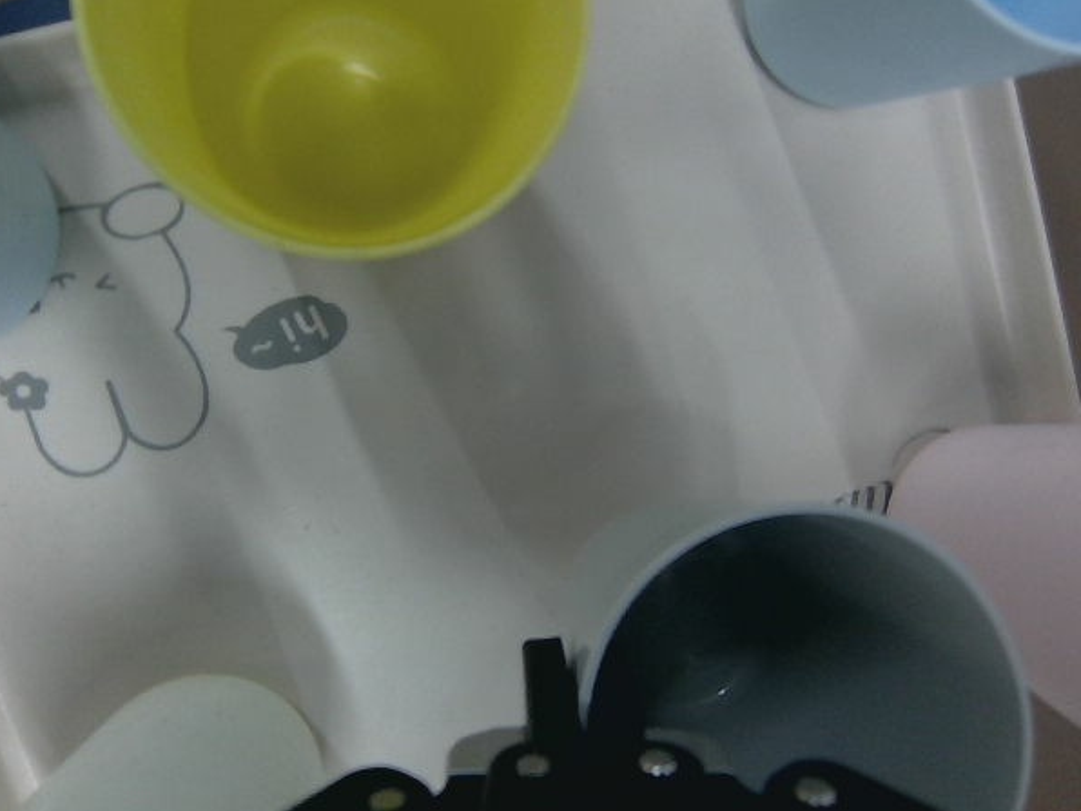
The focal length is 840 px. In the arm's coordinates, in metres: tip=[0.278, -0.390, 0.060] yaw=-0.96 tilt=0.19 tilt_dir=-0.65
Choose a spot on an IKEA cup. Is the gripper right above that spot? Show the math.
IKEA cup: pixel (349, 106)
Where the gripper would land: (509, 593)
Gap right in the picture ≈ -0.039 m
Gap up in the picture ≈ 0.125 m
Picture right, in the arm's axes = (cos(yaw), sin(yaw)) = (cos(-0.96), sin(-0.96)) = (0.574, -0.819)
Picture up, in the arm's axes = (-sin(yaw), cos(yaw)) = (0.819, 0.574)
Move = gap right × picture right + gap up × picture up = -0.039 × (0.574, -0.819) + 0.125 × (0.819, 0.574) = (0.080, 0.104) m
Goal = tip + move = (0.278, -0.390) + (0.080, 0.104) = (0.358, -0.286) m
Distance to move = √(0.080² + 0.104²) = 0.131 m
Lined up (within 0.02 m)? 0.131 ≥ 0.02, so no
